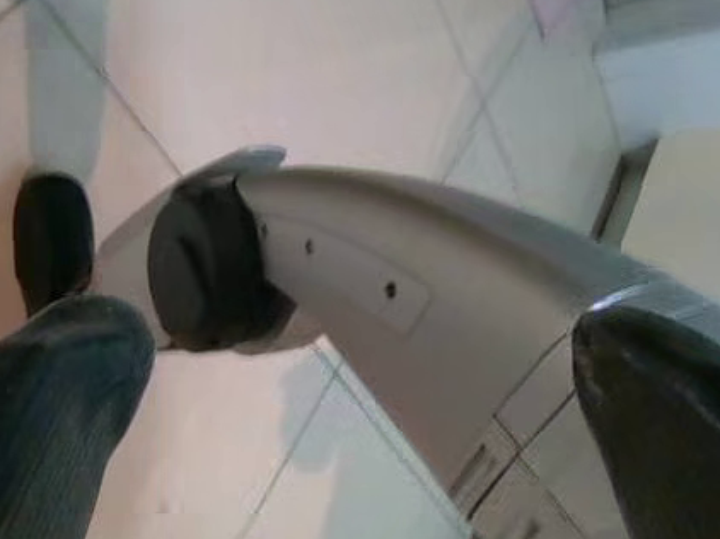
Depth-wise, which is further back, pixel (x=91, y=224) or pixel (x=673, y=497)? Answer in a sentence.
Pixel (x=91, y=224) is further.

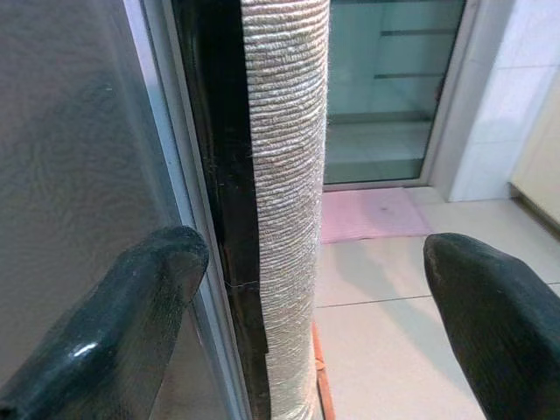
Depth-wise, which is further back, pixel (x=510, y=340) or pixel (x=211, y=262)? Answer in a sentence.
Pixel (x=211, y=262) is further.

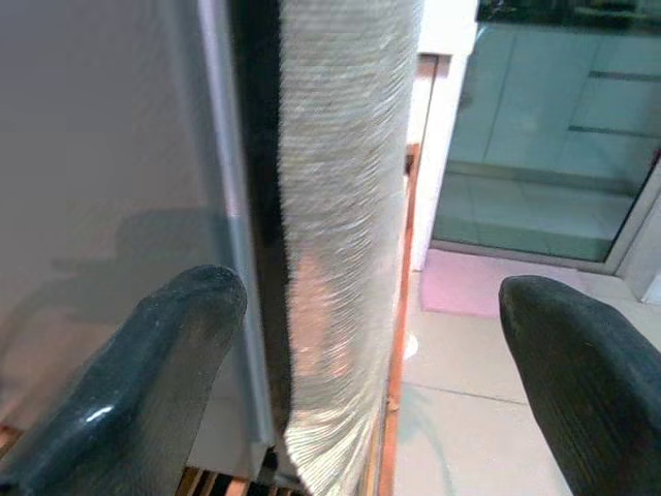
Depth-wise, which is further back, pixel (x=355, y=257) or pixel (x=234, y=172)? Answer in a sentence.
Pixel (x=355, y=257) is further.

